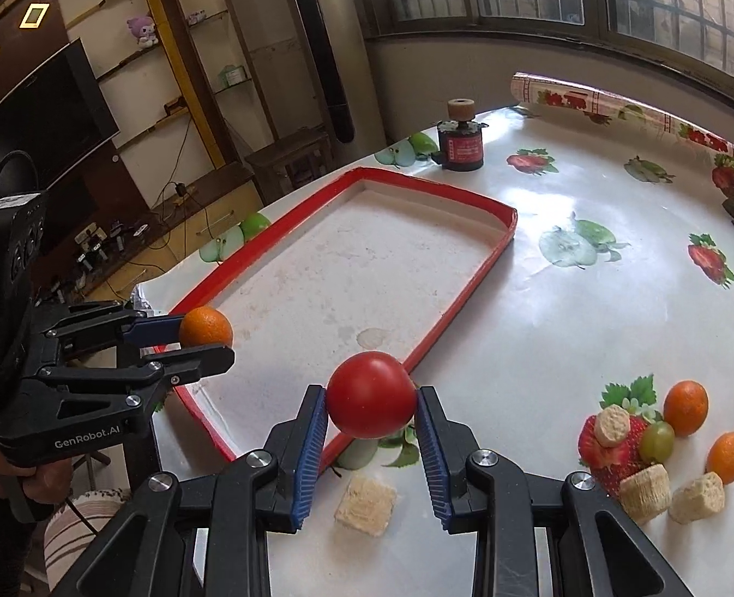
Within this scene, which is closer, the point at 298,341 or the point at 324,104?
the point at 298,341

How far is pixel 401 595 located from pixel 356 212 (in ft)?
1.153

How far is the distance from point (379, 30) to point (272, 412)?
7.217 ft

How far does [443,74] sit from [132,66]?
68.66 inches

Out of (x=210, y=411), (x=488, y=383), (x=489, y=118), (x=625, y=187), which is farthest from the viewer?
(x=489, y=118)

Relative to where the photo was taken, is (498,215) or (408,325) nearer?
(408,325)

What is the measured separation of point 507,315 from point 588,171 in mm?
288

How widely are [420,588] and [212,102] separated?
7.073 feet

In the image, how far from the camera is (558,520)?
0.193 ft

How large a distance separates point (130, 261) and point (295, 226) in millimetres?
1601

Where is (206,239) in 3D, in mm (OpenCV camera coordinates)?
(-868, -322, 1652)

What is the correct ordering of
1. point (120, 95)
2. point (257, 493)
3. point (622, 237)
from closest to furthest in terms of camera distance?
1. point (257, 493)
2. point (622, 237)
3. point (120, 95)

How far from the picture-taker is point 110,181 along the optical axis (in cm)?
147.8

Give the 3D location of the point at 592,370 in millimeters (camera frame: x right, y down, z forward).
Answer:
(156, 49, 190)

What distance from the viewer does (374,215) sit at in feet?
1.162

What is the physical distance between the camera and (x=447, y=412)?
0.655 feet

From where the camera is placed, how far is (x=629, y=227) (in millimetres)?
272

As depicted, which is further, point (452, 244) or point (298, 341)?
point (452, 244)

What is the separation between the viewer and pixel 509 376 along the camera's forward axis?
0.206 m

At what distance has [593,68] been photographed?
82.6cm

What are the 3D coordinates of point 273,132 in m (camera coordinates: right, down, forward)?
(-0.581, -1.037, 1.854)

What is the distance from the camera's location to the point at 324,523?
0.166 metres

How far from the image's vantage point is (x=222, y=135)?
1.735 metres
